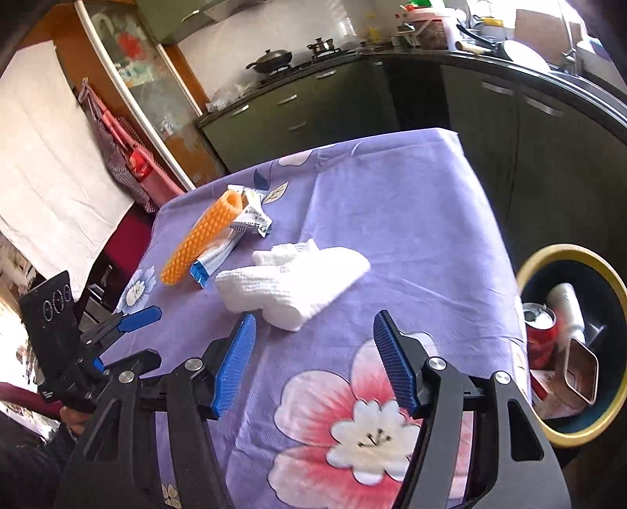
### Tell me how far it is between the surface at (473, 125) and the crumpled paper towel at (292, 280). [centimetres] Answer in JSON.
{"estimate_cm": 89.4}

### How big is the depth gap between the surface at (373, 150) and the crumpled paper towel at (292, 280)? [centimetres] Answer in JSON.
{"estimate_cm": 13.8}

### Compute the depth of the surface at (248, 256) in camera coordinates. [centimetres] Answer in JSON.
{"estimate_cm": 28.9}

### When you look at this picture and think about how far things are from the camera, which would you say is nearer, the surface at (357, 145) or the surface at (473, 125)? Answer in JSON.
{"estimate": "surface at (357, 145)"}

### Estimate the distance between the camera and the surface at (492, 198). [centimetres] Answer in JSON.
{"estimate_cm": 70.5}

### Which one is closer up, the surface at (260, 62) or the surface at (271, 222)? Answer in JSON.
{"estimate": "surface at (271, 222)"}

